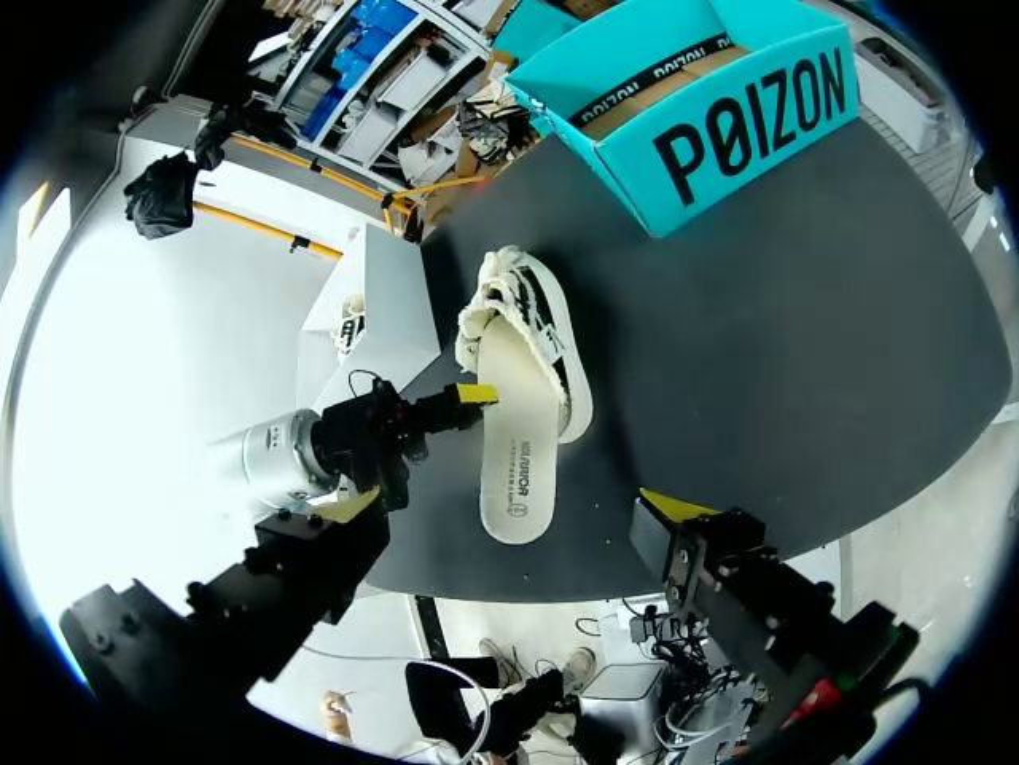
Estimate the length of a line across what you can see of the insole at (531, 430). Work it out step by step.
Physical size ≈ 6.9 cm
Opposite edges: (485, 431), (558, 430)
Apparent size = √((558 − 485)² + (431 − 430)²) = 73 px
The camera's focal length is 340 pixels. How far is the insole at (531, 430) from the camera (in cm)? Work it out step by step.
Depth = focal length × physical size / apparent size = 340 × 6.9 / 73 = 32.1 cm
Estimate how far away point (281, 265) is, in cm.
152.5
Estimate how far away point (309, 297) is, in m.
1.640
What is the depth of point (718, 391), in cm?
26.8
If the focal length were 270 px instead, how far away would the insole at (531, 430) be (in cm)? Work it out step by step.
Depth = focal length × physical size / apparent size = 270 × 6.9 / 73 = 25.5 cm
